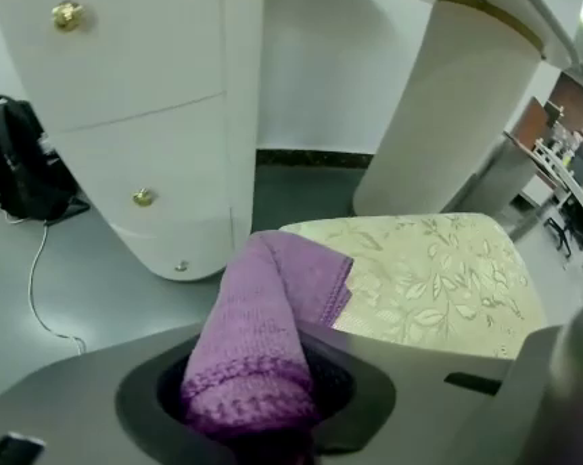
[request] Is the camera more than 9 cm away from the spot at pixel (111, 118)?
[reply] yep
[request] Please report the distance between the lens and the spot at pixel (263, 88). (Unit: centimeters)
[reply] 59.4 cm
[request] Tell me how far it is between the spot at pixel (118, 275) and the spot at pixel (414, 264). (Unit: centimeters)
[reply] 69.0 cm
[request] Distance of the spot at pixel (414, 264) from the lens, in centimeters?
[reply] 16.9 cm
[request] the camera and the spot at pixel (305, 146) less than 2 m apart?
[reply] yep
